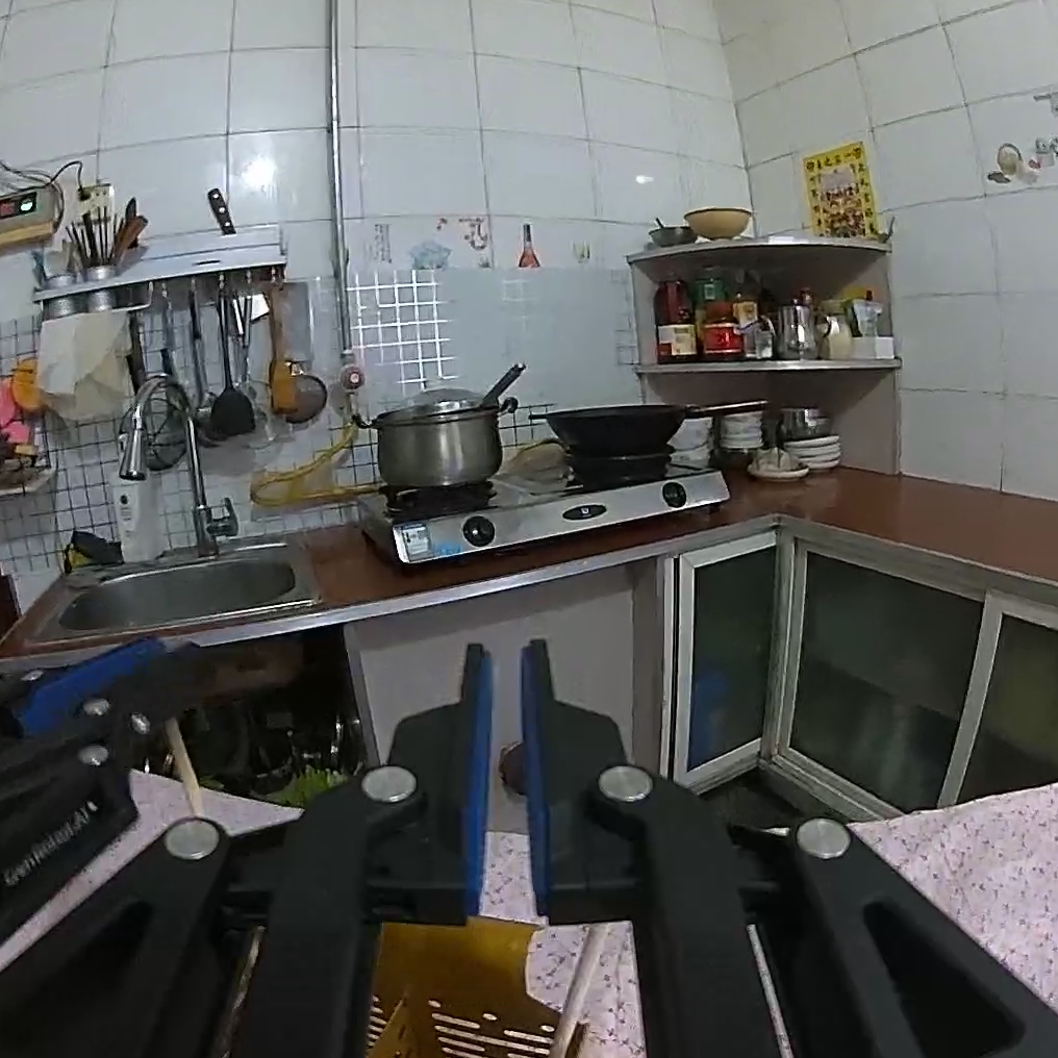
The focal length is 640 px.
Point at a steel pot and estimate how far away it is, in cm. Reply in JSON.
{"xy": [427, 450], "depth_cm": 119.4}
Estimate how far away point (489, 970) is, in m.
0.179
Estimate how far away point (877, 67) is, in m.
1.285
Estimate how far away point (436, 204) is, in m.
1.520
